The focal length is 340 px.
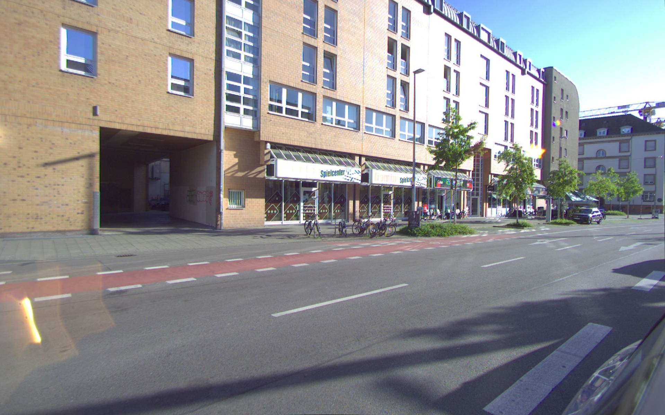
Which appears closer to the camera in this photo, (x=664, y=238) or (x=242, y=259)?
(x=242, y=259)

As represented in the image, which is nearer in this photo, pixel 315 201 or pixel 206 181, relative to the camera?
pixel 206 181

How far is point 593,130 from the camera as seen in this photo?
72186 millimetres

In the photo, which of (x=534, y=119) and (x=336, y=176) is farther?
(x=534, y=119)

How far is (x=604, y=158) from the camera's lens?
70.4 meters

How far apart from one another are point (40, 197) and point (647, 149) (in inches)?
3558

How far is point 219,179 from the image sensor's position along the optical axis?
17362mm

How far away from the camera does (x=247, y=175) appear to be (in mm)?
19113

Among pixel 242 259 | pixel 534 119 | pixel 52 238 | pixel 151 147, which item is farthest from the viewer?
pixel 534 119

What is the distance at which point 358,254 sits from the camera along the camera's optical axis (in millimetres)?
10632

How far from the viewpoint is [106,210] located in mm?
25901

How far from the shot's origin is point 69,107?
13438 millimetres

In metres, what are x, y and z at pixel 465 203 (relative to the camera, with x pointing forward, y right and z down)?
(34.66, 13.82, 0.00)

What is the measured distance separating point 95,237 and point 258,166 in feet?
28.9

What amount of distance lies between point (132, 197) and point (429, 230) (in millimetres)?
24731

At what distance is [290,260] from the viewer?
934 centimetres

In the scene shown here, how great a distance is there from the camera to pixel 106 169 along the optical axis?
92.6ft

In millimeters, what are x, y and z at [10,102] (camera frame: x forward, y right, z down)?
(12345, -11383, -3486)

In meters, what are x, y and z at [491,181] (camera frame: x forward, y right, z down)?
(37.01, 17.60, -2.29)

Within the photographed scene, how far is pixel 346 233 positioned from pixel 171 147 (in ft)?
40.3

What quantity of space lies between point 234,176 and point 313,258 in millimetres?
10428

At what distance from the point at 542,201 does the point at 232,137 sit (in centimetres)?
4606

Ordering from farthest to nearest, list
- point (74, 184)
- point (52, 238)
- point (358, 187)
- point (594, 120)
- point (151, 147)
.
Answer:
point (594, 120) > point (358, 187) > point (151, 147) > point (74, 184) > point (52, 238)
